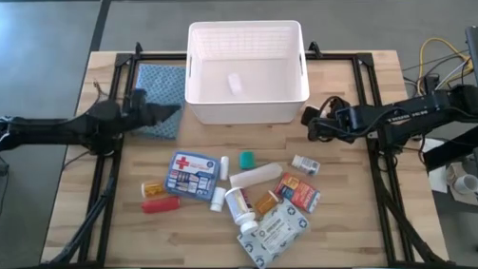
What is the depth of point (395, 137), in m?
0.88
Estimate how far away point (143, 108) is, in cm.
77.9
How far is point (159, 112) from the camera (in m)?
0.84
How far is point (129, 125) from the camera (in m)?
0.84
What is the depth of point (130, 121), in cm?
83.6
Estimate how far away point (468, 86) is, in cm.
71.1
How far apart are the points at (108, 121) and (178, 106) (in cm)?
18.5
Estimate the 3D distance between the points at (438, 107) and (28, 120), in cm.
100.5
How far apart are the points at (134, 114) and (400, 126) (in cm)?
75.9
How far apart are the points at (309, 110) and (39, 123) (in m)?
0.75
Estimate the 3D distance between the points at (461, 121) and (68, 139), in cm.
102.4
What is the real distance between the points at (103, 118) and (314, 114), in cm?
59.6
